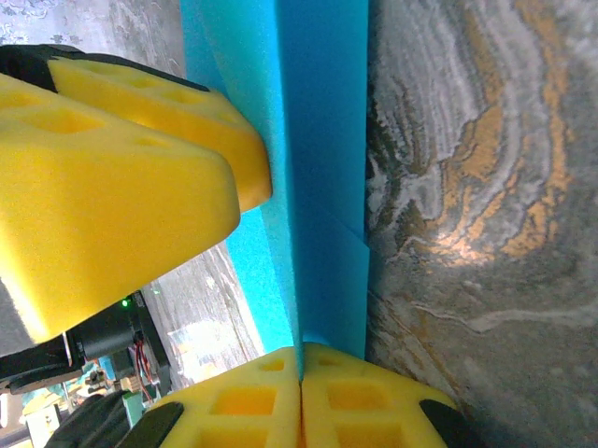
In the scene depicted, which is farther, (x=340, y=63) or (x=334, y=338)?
(x=334, y=338)

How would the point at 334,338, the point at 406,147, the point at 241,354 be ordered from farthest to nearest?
the point at 241,354 > the point at 334,338 > the point at 406,147

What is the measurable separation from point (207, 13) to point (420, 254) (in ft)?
0.301

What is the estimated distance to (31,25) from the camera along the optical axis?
47.9 centimetres

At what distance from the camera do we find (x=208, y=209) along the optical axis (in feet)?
0.212

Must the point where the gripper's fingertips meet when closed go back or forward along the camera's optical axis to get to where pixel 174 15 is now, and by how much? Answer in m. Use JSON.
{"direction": "forward", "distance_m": 0.045}

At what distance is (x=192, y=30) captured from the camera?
119 mm

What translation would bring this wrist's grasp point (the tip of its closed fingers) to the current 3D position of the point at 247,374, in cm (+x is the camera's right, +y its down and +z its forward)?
(-1.2, -0.5, -1.9)

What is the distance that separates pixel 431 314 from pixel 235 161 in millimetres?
49

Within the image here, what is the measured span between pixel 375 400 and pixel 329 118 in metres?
0.055

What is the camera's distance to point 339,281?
0.256ft

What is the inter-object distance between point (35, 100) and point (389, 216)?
6.8cm

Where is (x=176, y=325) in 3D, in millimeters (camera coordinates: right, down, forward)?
(-94, 76, 274)

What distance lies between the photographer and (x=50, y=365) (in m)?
0.349

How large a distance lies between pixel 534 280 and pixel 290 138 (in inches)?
1.87

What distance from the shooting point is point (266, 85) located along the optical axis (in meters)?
0.075

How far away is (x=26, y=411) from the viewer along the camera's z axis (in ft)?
10.124

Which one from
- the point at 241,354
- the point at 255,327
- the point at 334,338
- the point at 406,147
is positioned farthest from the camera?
the point at 241,354

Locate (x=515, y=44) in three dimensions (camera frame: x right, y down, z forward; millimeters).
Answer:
(26, -22, 44)

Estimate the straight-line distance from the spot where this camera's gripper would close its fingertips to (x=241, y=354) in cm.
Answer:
7.2

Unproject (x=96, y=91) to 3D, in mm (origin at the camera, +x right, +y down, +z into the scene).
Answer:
(-48, -32, 86)

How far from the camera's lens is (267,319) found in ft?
0.395

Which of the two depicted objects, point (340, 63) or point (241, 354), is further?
point (241, 354)

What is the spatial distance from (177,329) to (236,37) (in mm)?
234

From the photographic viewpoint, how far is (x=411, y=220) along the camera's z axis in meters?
0.063

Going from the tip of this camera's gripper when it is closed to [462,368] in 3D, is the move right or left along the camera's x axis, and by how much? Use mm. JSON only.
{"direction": "right", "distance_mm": 26}

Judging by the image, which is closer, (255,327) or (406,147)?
(406,147)
